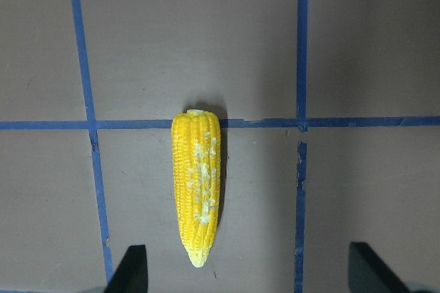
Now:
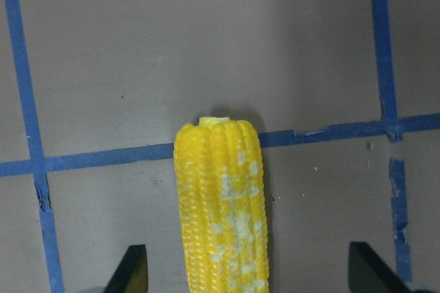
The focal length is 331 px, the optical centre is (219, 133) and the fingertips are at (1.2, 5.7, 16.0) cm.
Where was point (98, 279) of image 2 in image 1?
[125, 193]
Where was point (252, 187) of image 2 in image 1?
[211, 151]
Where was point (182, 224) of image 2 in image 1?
[173, 166]
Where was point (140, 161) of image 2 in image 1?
[152, 128]
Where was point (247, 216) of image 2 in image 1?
[207, 166]
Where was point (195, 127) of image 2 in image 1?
[183, 116]
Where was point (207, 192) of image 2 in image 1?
[186, 152]
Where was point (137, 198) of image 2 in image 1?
[149, 149]
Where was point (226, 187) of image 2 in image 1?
[197, 150]
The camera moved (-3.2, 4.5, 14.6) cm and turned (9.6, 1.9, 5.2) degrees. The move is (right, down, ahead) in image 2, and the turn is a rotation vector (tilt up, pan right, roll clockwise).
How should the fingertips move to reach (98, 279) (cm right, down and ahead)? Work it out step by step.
Match in image 1: (125, 193)
Lens distortion: small
Corrected for the turn = (125, 193) rotated by (-9.6, -1.9, -5.2) degrees = (117, 263)
Disparity in x = 117 − 98 = 19 px
Pixels from centre = 117 − 219 = -102 px
Depth = (focal length × move right − pixels from centre × move ahead) / disparity = (331 × (-3.2) − (-102) × 14.6) / 19 = (-1059.2 − (-1489.2)) / 19 = 430 / 19 = 22.6 cm
Right of the camera = (x − centre x) × depth / focal length = (98 − 219) × 22.6 / 331 = -8.3 cm
Down from the camera = (y − centre y) × depth / focal length = (279 − 133) × 22.6 / 331 = 10.0 cm
Offset = (right, down, depth) − fingertips = (-8.3, 10.0, 22.6) − (1.2, 5.7, 16.0) = (-9.5, 4.3, 6.6) cm
Is that point where the fingertips would close? no
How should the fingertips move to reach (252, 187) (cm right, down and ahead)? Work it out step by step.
Match in image 1: (211, 151)
Lens distortion: small
Corrected for the turn = (211, 151) rotated by (-9.6, -1.9, -5.2) degrees = (204, 209)
Disparity in x = 204 − 252 = -48 px
Pixels from centre = 204 − 219 = -15 px
Depth = (focal length × move right − pixels from centre × move ahead) / disparity = (331 × (-3.2) − (-15) × 14.6) / (-48) = (-1059.2 − (-219)) / (-48) = -840.2 / (-48) = 17.5 cm
Right of the camera = (x − centre x) × depth / focal length = (252 − 219) × 17.5 / 331 = 1.7 cm
Down from the camera = (y − centre y) × depth / focal length = (187 − 133) × 17.5 / 331 = 2.9 cm
Offset = (right, down, depth) − fingertips = (1.7, 2.9, 17.5) − (1.2, 5.7, 16.0) = (0.5, -2.8, 1.5) cm
Is that point where the fingertips would close? no
